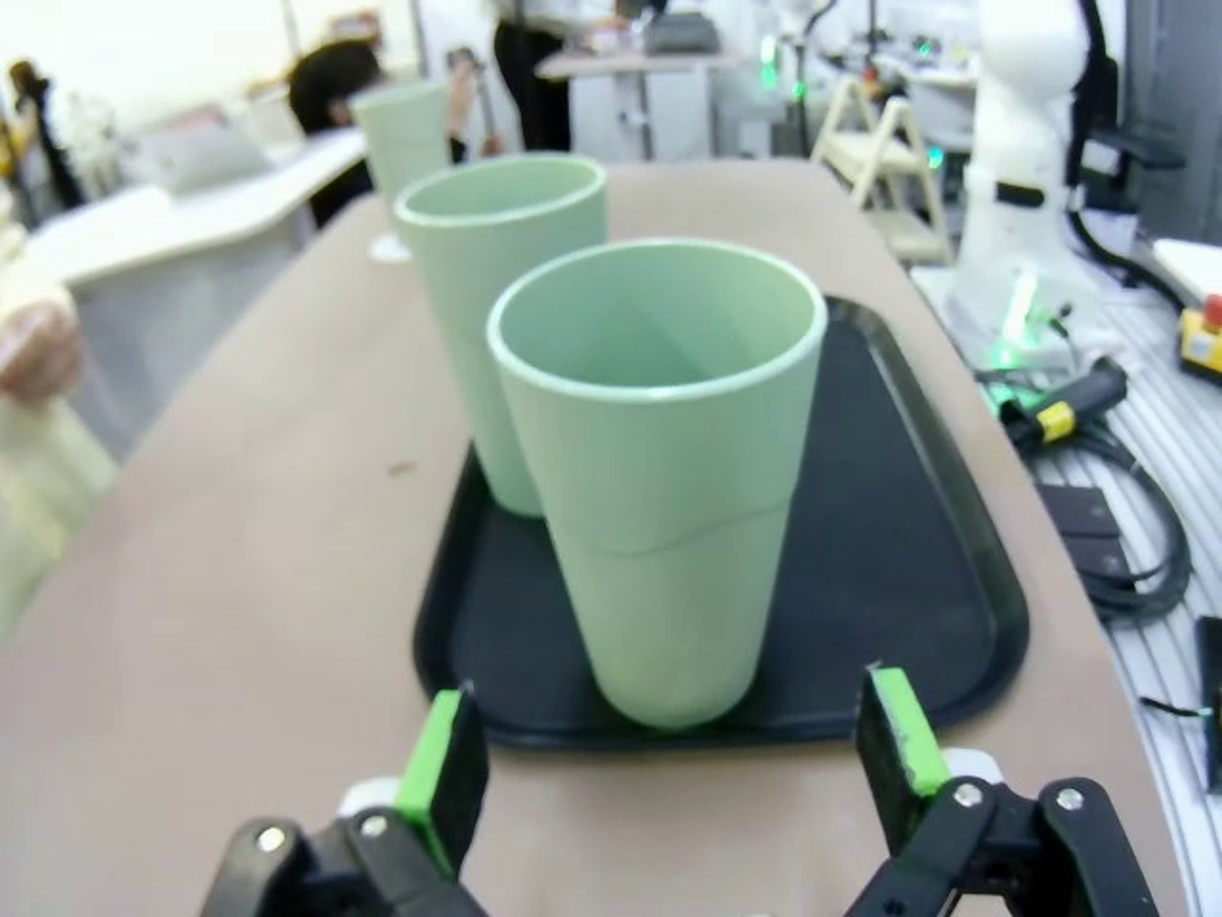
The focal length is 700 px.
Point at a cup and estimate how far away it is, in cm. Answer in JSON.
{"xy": [659, 362], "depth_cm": 23.1}
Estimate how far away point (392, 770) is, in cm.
24.9
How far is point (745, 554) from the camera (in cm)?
18.9
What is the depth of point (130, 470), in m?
0.422
